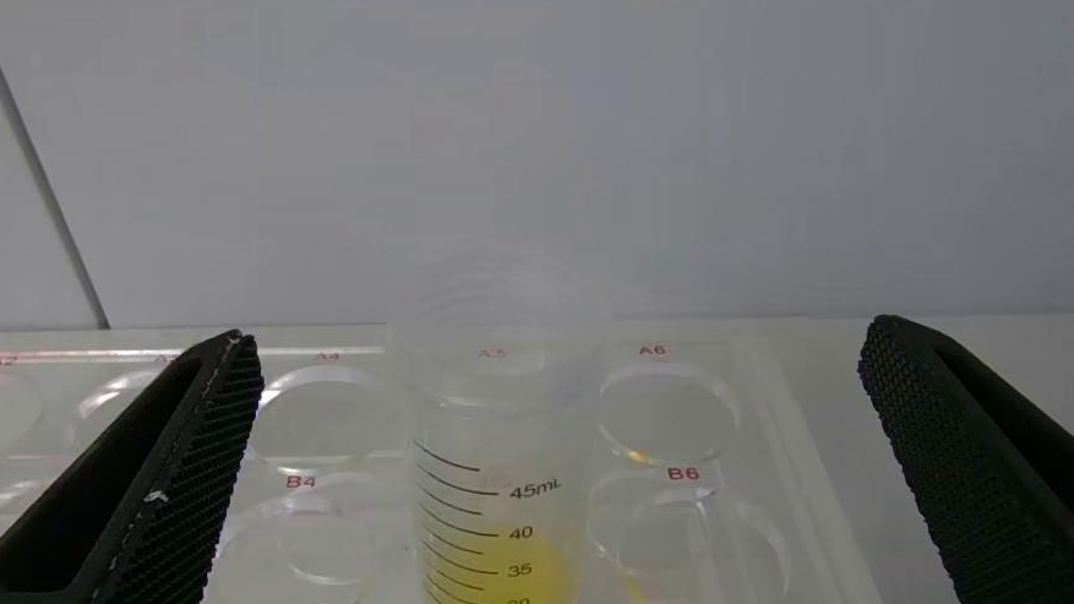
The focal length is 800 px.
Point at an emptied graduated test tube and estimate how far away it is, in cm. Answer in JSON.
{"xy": [496, 338], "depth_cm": 30.3}
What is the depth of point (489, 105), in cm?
24.7
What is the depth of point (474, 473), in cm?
10.9
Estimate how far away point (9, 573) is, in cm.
7.9
